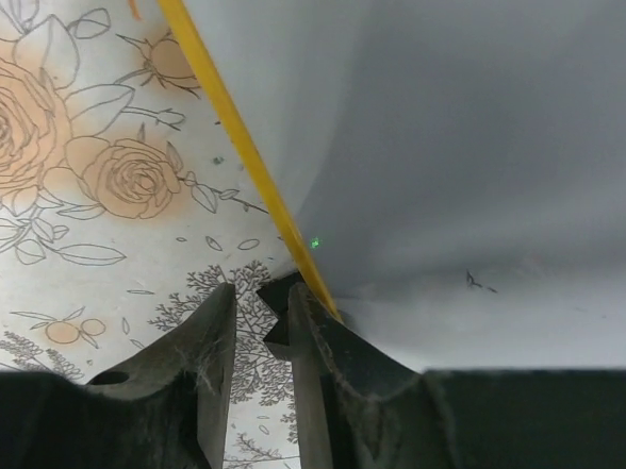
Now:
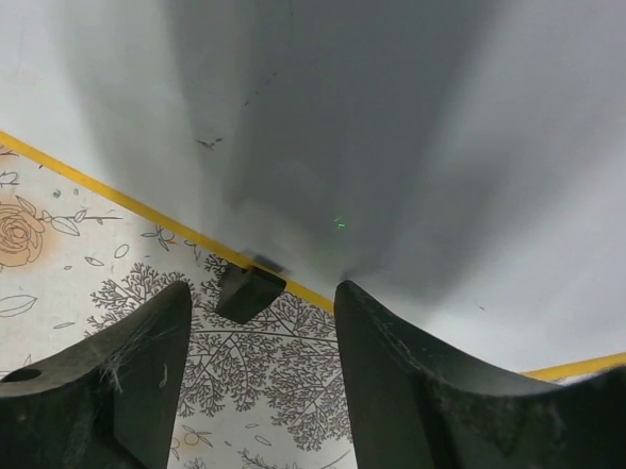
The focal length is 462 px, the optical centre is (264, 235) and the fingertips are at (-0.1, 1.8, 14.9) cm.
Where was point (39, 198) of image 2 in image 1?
[194, 156]
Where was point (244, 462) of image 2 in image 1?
[237, 441]
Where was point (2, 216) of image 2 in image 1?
[137, 157]
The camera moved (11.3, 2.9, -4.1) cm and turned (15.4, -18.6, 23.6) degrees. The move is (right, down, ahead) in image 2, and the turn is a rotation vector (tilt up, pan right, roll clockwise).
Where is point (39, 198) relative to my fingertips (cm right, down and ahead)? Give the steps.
Same point in image 1: (194, 156)
Lens distortion: small
Without the rotation = (194, 156) rotated by (-15.4, 18.6, -23.6) degrees = (342, 282)
Disparity in x = 342 - 39 = 303 px
Pixels from centre = 342 - 264 = 78 px
Depth = (focal length · move right - pixels from centre · move ahead) / disparity = (462 · 11.3 - 78 · (-4.1)) / 303 = (5220.6 - (-319.8)) / 303 = 5540.4 / 303 = 18.3 cm
Right of the camera = (x - centre x) · depth / focal length = (39 - 264) · 18.3 / 462 = -8.9 cm
Down from the camera = (y - centre y) · depth / focal length = (198 - 235) · 18.3 / 462 = -1.5 cm
Offset = (right, down, depth) - fingertips = (-8.9, -1.5, 18.3) - (-0.1, 1.8, 14.9) = (-8.8, -3.3, 3.4) cm
Between the fingers? no
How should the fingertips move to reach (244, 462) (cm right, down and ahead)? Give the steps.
Same point in image 1: (237, 441)
Lens distortion: small
Without the rotation = (237, 441) rotated by (-15.4, 18.6, -23.6) degrees = (536, 592)
Disparity in x = 536 - 244 = 292 px
Pixels from centre = 536 - 264 = 272 px
Depth = (focal length · move right - pixels from centre · move ahead) / disparity = (462 · 11.3 - 272 · (-4.1)) / 292 = (5220.6 - (-1115.2)) / 292 = 6335.8 / 292 = 21.7 cm
Right of the camera = (x - centre x) · depth / focal length = (244 - 264) · 21.7 / 462 = -0.9 cm
Down from the camera = (y - centre y) · depth / focal length = (462 - 235) · 21.7 / 462 = 10.7 cm
Offset = (right, down, depth) - fingertips = (-0.9, 10.7, 21.7) - (-0.1, 1.8, 14.9) = (-0.8, 8.9, 6.8) cm
Between the fingers? no
